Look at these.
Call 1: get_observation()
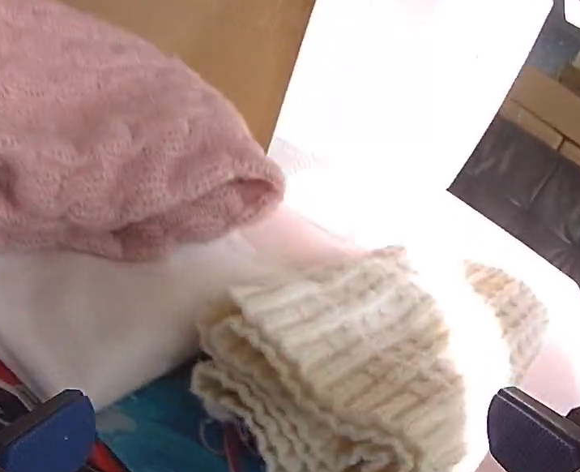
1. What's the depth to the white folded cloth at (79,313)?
21.6 cm.
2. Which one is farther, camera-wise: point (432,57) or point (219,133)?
Point (432,57).
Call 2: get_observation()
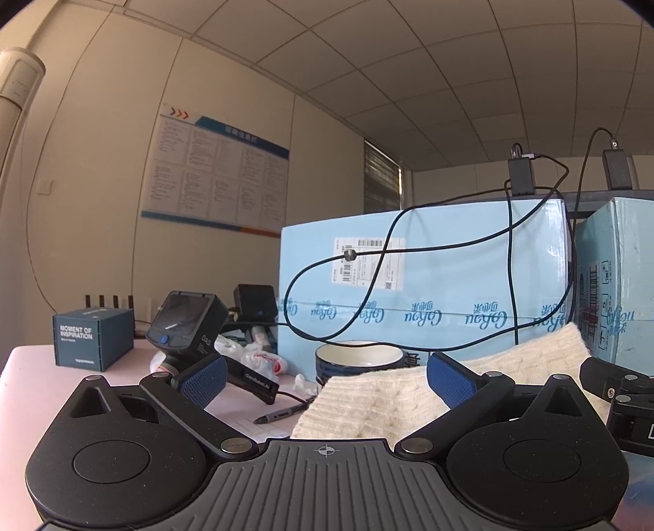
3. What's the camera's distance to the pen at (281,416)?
34.2 cm.
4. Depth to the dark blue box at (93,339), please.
40.1 cm.
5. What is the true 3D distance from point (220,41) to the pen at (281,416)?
244.5 cm.
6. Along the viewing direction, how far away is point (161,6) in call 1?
45.9 cm.
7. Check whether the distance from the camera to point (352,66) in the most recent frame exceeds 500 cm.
No.
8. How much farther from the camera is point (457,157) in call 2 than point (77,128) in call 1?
335.3 cm.
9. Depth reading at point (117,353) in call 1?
20.9 cm.
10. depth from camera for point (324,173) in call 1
48.7 cm.
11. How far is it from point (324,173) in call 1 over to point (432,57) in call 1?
12.7 cm.
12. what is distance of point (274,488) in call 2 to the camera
4.7 cm.
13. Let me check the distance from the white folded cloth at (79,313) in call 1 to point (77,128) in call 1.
7.1 cm.
